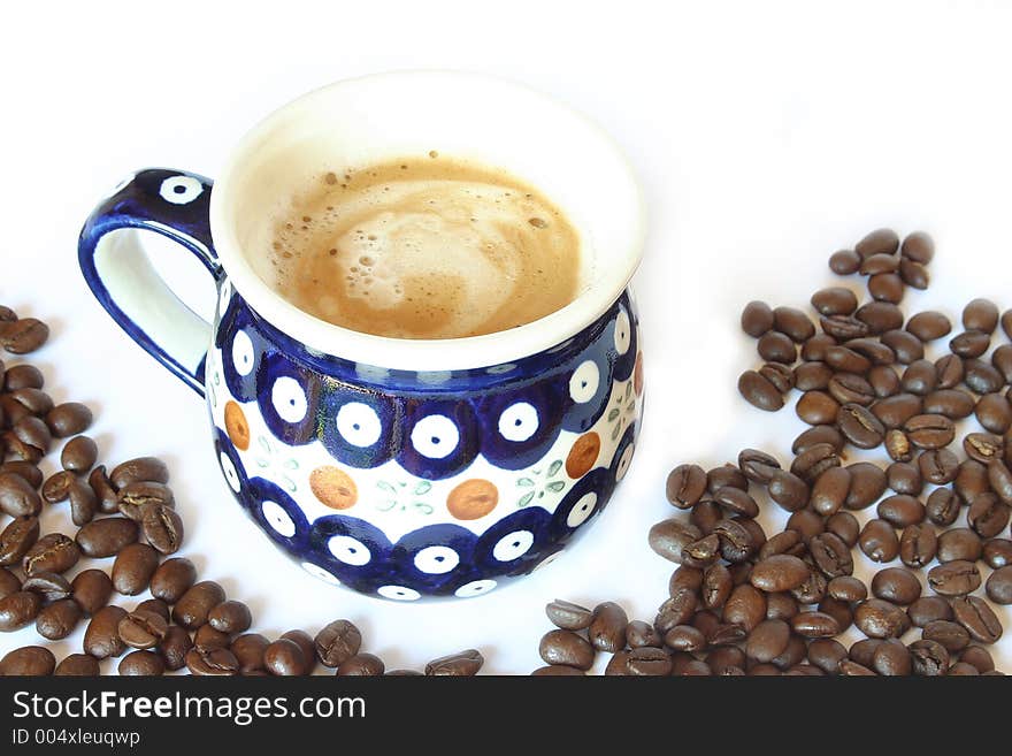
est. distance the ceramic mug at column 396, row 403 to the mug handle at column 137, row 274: 8.2 cm.
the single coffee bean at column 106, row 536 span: 1.3 cm.
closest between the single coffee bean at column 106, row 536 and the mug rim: The mug rim.
